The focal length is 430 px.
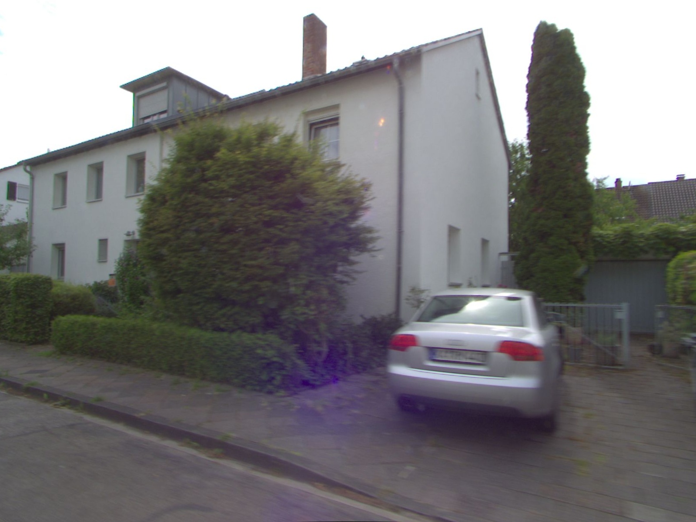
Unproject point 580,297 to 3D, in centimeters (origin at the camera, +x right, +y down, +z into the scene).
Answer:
(605, 92, 1116)

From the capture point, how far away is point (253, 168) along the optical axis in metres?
6.40

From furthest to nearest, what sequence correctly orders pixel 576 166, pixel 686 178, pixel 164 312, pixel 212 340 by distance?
pixel 686 178, pixel 576 166, pixel 164 312, pixel 212 340

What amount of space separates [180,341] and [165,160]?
305 centimetres

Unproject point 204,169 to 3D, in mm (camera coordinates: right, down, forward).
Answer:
(-2340, -1428, 6952)

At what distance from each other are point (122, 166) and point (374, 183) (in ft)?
31.8

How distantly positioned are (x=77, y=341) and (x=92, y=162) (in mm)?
9825

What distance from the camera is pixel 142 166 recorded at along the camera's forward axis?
14734 mm

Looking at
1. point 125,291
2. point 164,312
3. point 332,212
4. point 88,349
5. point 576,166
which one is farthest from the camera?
point 125,291

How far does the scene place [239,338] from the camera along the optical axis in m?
5.91

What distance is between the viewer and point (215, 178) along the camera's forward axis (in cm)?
681

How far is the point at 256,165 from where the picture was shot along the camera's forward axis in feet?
21.3

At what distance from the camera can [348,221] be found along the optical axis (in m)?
7.00

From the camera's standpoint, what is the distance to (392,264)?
922 centimetres

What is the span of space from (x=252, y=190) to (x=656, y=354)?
8846 mm

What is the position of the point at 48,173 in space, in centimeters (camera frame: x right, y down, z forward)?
(-1210, -338, 1725)

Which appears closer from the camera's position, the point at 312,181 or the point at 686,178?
the point at 312,181

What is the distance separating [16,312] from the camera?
948 cm

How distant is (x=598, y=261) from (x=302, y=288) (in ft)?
37.2

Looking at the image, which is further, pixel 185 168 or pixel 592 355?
pixel 592 355

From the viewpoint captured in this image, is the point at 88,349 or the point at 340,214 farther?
the point at 88,349

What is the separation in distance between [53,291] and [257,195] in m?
6.56

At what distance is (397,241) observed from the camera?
9.12 m
